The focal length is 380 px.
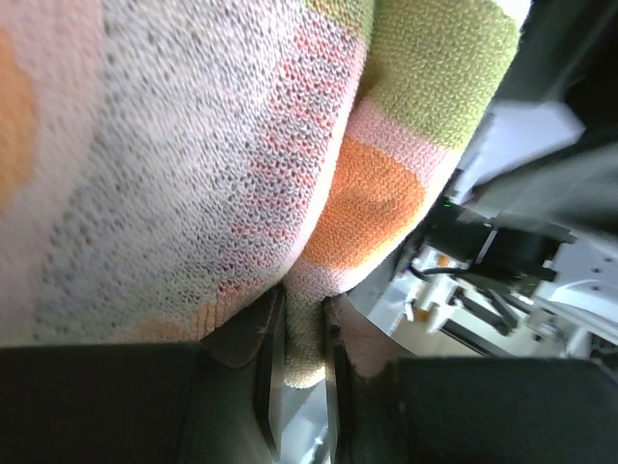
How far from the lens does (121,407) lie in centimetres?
3.0

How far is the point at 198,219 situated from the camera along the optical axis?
86 millimetres

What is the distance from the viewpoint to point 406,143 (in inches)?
4.12

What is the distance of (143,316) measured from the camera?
8.8 cm

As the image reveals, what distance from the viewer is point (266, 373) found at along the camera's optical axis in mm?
74

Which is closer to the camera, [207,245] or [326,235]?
[207,245]

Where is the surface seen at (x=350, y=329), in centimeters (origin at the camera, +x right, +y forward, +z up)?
(0.9, 9.0, -2.2)

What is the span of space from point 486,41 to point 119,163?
0.090 meters

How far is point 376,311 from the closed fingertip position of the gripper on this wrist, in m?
0.349

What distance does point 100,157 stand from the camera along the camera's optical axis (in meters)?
0.063

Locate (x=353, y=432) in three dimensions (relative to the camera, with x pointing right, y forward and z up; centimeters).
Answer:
(0.7, 6.4, -3.3)

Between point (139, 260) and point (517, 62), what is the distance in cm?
17.3

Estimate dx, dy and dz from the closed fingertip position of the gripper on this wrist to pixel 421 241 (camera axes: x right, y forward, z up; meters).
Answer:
(0.142, 0.325, 0.012)

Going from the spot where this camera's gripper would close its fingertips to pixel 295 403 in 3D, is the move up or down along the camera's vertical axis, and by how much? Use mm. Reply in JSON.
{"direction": "down", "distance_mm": 132}

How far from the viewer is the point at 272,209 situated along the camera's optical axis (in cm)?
9.6

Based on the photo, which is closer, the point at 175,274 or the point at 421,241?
the point at 175,274

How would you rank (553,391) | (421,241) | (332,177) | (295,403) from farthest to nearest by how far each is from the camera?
1. (421,241)
2. (295,403)
3. (332,177)
4. (553,391)

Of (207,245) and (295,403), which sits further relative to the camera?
(295,403)

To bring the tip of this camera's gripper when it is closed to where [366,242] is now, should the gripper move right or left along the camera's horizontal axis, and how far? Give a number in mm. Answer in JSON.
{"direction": "right", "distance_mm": 19}

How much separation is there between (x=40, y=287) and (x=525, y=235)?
1.494 ft

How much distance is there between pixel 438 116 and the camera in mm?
101

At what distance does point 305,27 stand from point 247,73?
0.056ft

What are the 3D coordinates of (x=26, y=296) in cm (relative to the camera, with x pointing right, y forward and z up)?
(-5.1, 6.7, -1.1)

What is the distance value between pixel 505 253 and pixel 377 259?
1.170 ft

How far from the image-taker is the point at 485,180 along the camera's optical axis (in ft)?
0.406

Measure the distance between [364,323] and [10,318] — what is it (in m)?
0.073

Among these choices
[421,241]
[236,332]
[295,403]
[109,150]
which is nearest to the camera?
[109,150]
